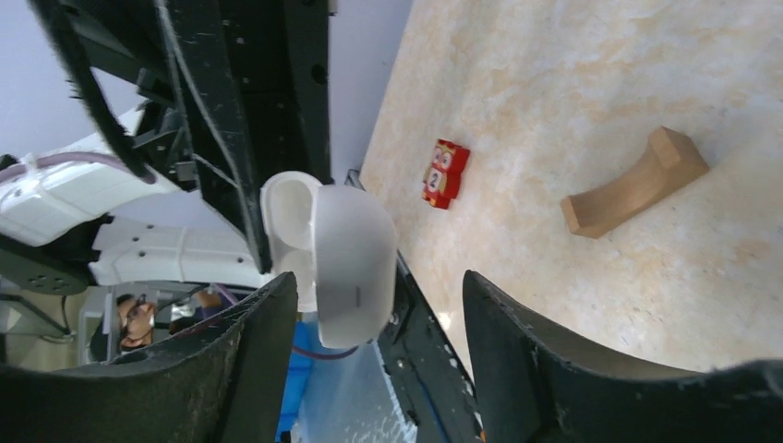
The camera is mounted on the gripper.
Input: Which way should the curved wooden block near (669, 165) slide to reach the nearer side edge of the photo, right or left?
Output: right
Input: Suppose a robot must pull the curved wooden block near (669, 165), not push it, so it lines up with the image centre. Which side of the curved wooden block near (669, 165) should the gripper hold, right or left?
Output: left
